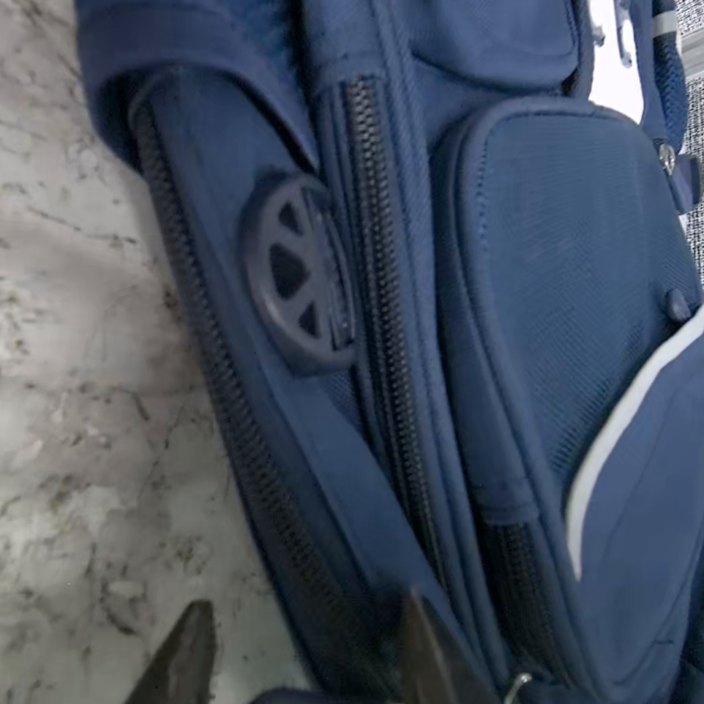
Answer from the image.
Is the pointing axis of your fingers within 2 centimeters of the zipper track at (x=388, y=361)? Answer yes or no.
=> No.
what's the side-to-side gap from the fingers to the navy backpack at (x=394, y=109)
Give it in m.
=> 0.014 meters right.
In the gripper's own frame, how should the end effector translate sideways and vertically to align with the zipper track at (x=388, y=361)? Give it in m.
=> 0.014 meters right, then 0.044 meters up.
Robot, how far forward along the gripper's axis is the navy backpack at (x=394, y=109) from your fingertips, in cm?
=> Approx. 4.0 centimeters.
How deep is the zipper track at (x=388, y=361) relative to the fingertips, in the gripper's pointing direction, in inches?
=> Approx. 0.9 inches.
